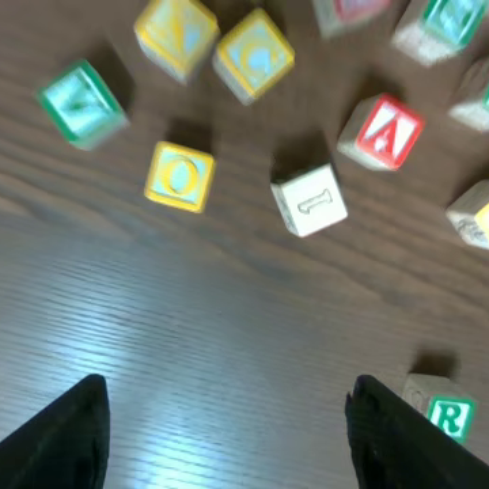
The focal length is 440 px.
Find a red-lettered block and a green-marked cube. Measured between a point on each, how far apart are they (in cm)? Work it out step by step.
Red-lettered block: pixel (382, 129), depth ≈ 23.4 cm
Green-marked cube: pixel (78, 101), depth ≈ 21.5 cm
Difference across the image ≈ 15.6 cm
Depth difference = 23.4 - 21.5 = 1.9 cm
Straight-line distance = √(difference across the image² + depth difference²) = √(15.6² + 1.9²) = 15.7 cm
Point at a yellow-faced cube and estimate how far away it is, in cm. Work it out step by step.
Location: (184, 167)
Opposite edges: (151, 169), (209, 184)
Apparent size = √((209 - 151)² + (184 - 169)²) = 60 px
Actual size ≈ 3.0 cm
Distance = focal length × actual size / apparent size = 440 × 3.0 / 60 = 22.0 cm
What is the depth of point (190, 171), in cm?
22.7
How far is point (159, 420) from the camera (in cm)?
28.3
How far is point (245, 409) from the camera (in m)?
0.288
